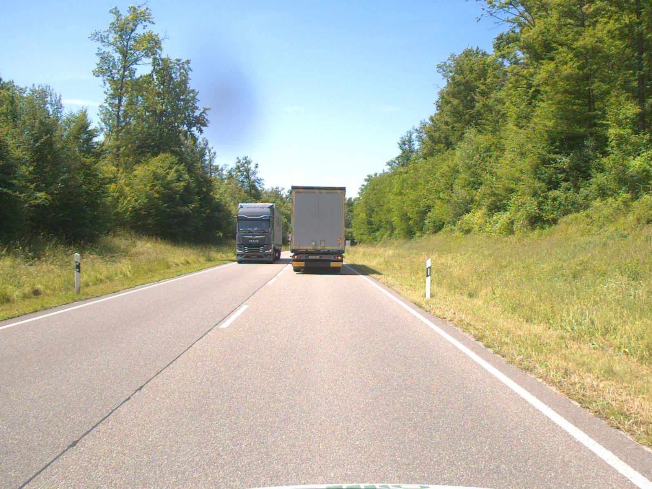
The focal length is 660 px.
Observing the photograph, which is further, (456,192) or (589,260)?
(456,192)

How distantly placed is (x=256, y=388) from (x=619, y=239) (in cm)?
1648

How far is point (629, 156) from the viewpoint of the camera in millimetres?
26019

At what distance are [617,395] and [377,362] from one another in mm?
2962

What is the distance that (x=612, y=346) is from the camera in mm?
9658

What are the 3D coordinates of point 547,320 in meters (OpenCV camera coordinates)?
(4.27, 1.39, 12.59)

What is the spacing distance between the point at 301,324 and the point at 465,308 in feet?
16.1

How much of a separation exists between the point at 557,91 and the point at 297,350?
2579 centimetres

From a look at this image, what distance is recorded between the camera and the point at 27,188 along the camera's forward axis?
98.8ft

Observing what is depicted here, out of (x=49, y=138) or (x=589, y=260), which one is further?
(x=49, y=138)

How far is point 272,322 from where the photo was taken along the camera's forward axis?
41.1 ft

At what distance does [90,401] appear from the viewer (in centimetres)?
632

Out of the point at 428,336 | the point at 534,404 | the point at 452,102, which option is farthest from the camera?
the point at 452,102

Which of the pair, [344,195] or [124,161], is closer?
[344,195]

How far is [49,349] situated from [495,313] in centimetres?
907

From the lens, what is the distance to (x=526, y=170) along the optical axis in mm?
32287

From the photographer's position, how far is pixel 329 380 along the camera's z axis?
728 centimetres

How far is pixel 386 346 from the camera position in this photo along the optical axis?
967 cm

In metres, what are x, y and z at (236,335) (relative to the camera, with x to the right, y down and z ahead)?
(-1.47, 1.41, 10.79)

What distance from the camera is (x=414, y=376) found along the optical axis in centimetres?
752

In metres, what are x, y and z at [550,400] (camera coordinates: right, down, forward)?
(2.21, 1.46, 6.42)

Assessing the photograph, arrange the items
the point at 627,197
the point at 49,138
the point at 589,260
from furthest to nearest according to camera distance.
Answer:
the point at 49,138
the point at 627,197
the point at 589,260

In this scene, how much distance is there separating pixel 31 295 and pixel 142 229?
37339mm
